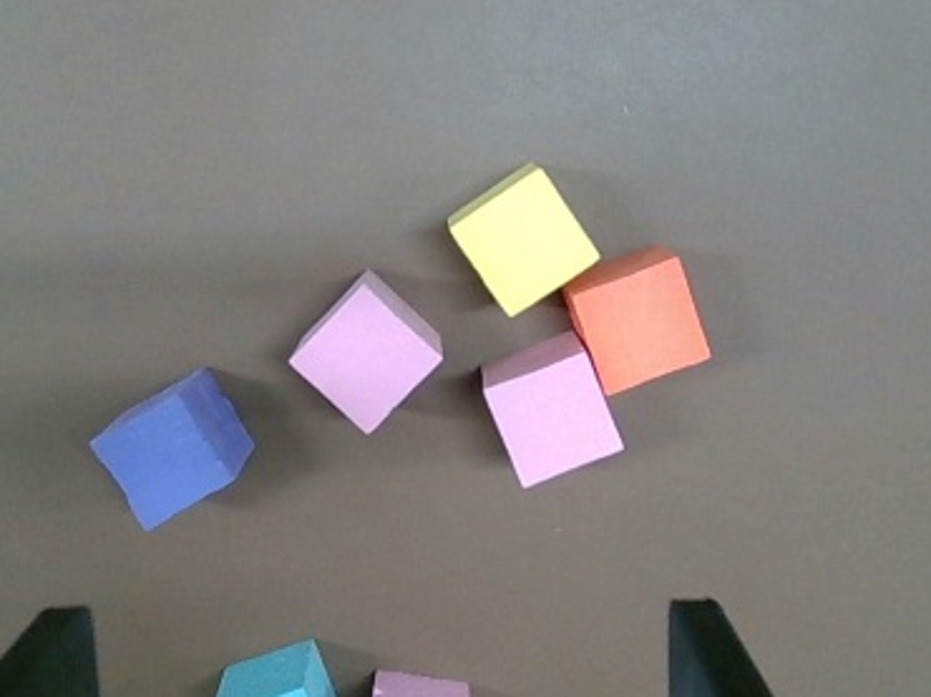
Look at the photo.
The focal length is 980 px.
**Question:** For avoiding the pink block at (547, 401), which lateral direction is correct for the gripper?
**Answer:** Left.

**Question:** Which direction, right or left, would a robot push the pink block at (547, 401) to get it to the purple block at (177, 446)?
**Answer:** Left.

